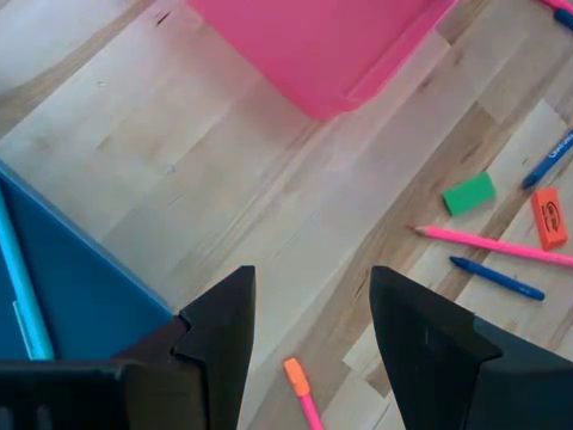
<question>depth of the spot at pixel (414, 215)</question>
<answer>0.296 meters.</answer>
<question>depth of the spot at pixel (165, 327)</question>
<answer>0.070 meters.</answer>
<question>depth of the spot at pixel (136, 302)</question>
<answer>0.247 meters.</answer>
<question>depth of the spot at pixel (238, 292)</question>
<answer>0.086 meters.</answer>
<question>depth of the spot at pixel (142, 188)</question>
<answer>0.255 meters.</answer>
